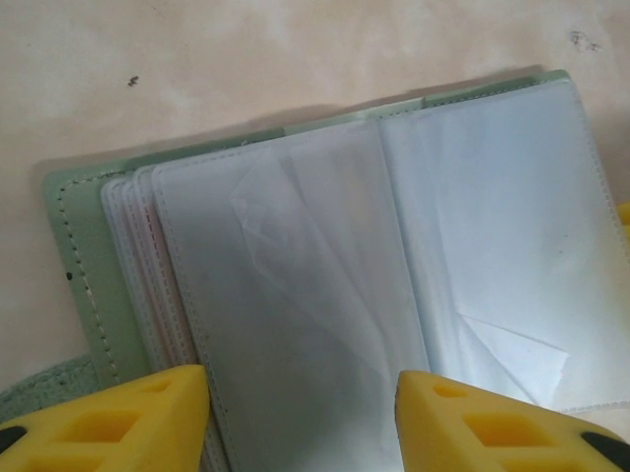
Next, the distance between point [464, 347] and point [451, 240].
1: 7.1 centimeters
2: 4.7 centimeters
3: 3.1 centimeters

3: 3.1 centimeters

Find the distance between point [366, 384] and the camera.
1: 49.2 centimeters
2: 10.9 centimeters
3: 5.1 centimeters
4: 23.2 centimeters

2: 10.9 centimeters

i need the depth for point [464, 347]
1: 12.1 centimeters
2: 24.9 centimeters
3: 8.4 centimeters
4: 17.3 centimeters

1: 12.1 centimeters

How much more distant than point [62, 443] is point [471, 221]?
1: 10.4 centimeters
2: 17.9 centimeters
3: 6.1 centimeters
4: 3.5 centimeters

3: 6.1 centimeters

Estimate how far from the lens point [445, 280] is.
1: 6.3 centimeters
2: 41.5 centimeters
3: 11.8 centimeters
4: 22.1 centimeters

3: 11.8 centimeters

